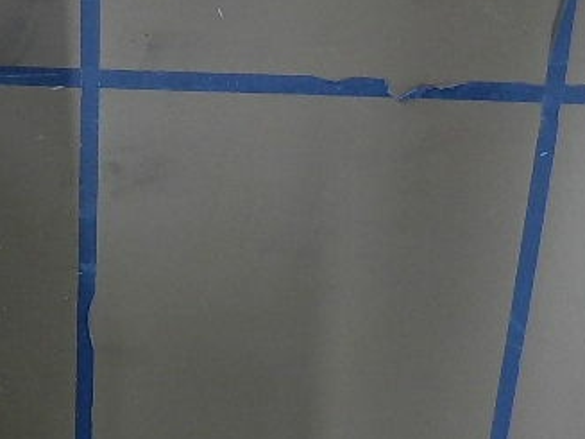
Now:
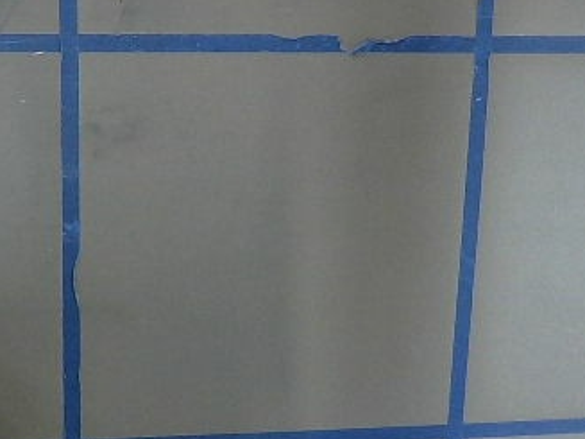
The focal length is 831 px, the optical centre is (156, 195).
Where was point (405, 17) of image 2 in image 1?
[464, 60]
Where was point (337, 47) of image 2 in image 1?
[384, 91]
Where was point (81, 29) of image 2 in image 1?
[103, 64]
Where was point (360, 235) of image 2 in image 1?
[398, 293]
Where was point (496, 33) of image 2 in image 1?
[570, 81]
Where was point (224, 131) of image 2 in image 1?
[253, 177]
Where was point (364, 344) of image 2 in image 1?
[395, 405]
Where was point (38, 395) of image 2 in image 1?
[50, 430]
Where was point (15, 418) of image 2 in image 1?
out of view
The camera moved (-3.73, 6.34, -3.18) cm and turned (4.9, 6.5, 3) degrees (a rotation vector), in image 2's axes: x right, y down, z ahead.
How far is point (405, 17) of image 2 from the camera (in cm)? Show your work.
Same point in image 1: (464, 60)
Lens distortion: small
Corrected for the turn = (464, 60) rotated by (-4.9, -6.5, -3) degrees = (353, 123)
Disparity in y = 123 - 17 = 106 px
Pixels from centre = 123 - 195 = -72 px
Depth = (focal length · move down - pixels from centre · move ahead) / disparity = (831 · 6.34 - (-72) · (-3.18)) / 106 = (5268.54 - 228.96) / 106 = 5039.58 / 106 = 47.5 cm
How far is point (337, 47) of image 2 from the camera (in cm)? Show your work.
Same point in image 1: (384, 91)
Lens distortion: small
Corrected for the turn = (384, 91) rotated by (-4.9, -6.5, -3) degrees = (280, 155)
Disparity in y = 155 - 47 = 108 px
Pixels from centre = 155 - 195 = -40 px
Depth = (focal length · move down - pixels from centre · move ahead) / disparity = (831 · 6.34 - (-40) · (-3.18)) / 108 = (5268.54 - 127.2) / 108 = 5141.34 / 108 = 47.6 cm
